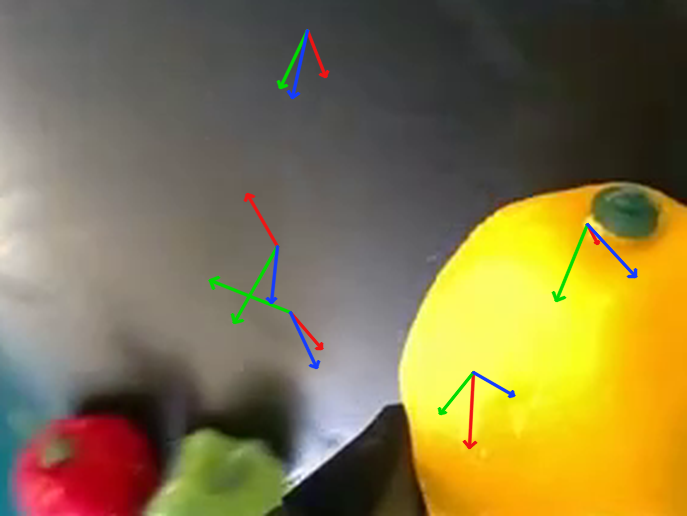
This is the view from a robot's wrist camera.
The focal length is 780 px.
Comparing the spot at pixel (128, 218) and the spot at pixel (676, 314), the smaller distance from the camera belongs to the spot at pixel (676, 314).
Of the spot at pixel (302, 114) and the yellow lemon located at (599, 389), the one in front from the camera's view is the yellow lemon located at (599, 389).
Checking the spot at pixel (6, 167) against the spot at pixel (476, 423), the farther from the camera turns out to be the spot at pixel (6, 167).
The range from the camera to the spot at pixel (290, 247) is 14 cm.
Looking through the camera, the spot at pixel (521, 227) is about 8 cm away.
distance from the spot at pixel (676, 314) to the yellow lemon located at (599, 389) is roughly 1 cm
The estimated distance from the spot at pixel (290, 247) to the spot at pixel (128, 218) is 3 cm.
